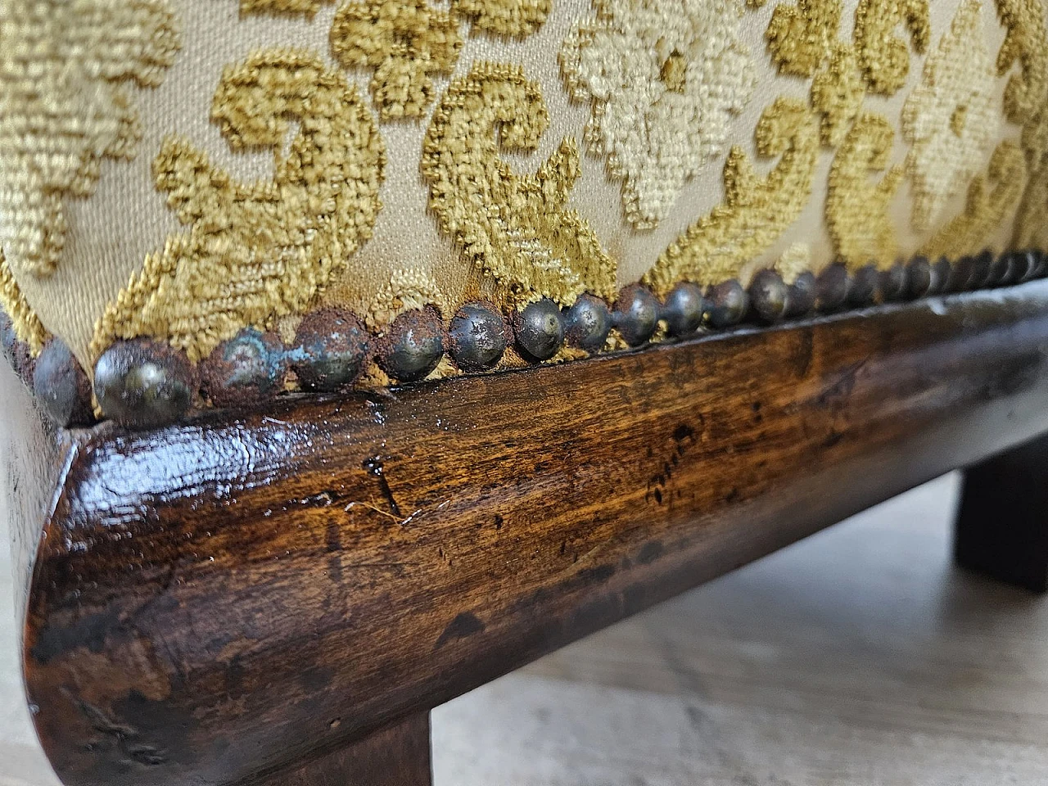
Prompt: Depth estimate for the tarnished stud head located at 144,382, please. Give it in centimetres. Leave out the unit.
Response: 12

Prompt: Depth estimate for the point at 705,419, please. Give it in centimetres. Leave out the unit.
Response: 17

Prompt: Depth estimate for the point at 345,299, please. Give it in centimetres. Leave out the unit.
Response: 14

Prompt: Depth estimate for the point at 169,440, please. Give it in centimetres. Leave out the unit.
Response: 13

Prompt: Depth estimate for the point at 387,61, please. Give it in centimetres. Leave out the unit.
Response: 13

